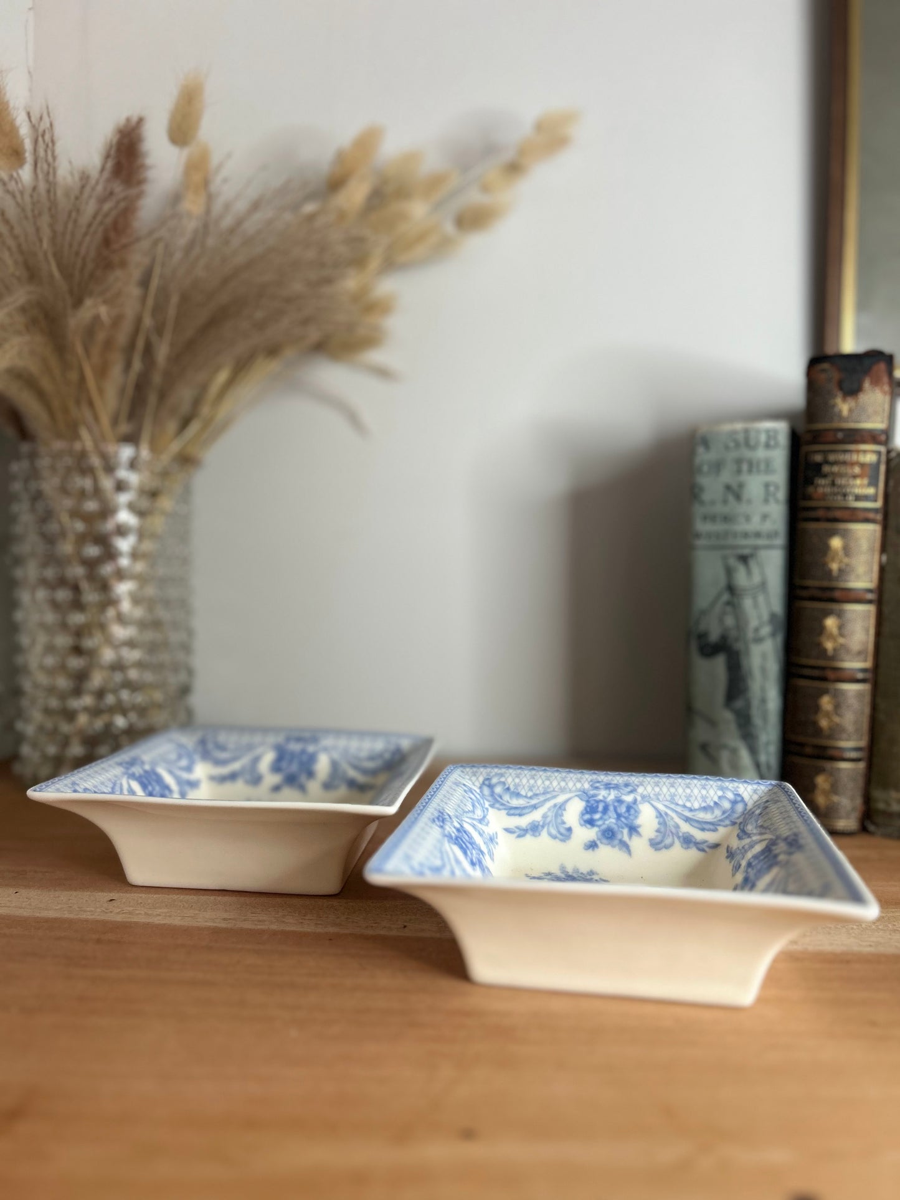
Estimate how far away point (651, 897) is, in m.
0.373
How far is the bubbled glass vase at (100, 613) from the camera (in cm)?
68.7
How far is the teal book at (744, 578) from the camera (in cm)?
63.1
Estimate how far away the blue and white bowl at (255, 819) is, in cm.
48.5
